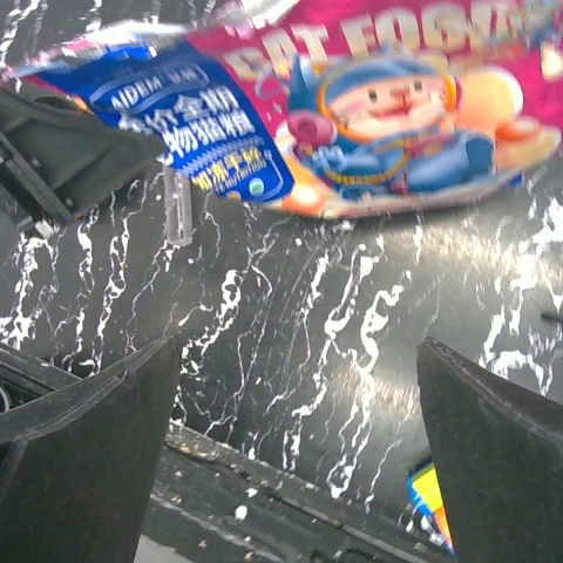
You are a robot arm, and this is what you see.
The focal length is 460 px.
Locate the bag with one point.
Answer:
(394,106)
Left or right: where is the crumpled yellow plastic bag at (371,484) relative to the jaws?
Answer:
Can't see any crumpled yellow plastic bag.
